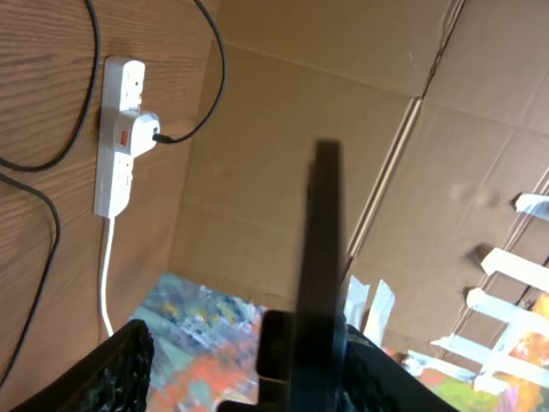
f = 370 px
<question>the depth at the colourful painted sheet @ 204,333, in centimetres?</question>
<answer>Around 106.3 centimetres</answer>
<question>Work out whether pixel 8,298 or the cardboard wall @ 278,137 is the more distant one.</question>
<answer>The cardboard wall @ 278,137</answer>
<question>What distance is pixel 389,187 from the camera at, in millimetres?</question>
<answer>Around 847 millimetres</answer>
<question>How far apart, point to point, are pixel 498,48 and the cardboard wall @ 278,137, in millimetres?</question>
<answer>Around 450 millimetres</answer>
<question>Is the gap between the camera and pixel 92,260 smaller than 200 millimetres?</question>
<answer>No</answer>
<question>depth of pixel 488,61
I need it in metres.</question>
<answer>Around 0.742 metres</answer>
